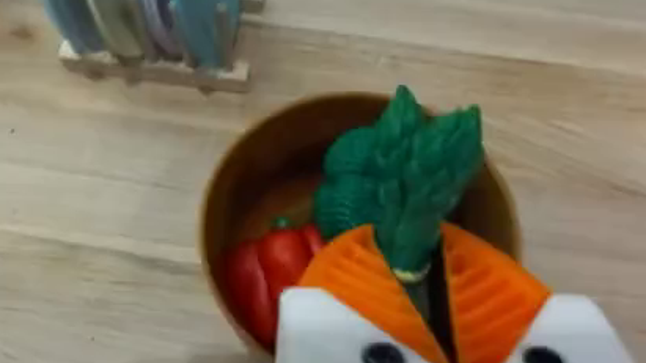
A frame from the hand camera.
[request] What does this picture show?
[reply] A gripper with orange fingertips is holding a green toy vegetable over a brown bowl with other toy vegetables in it, on a wooden table with a rack of pastel discs nearby.
[request] Could you work out the distance between the point at 241,195 and point 629,175? I need it in millimetres.
[reply] Between the point at 241,195 and point 629,175, the distance is 254 mm.
[request] For this image, determine the depth of point 278,52. I need it in millimetres.
[reply] The distance from the camera to point 278,52 is 405 mm.
[request] Next: point 337,71 or point 178,283, which is closer to the camera?
[reply] Checking point 337,71 against point 178,283, the one with less depth is point 178,283.
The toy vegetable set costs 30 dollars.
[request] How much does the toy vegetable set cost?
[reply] It costs 30 dollars.
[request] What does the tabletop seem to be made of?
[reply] It seems to be made of light-coloured wood.
[request] camera to the point at 241,195 distance pls
I need it in millimetres.
[reply] From where the picture was taken, the point at 241,195 is about 291 mm away.
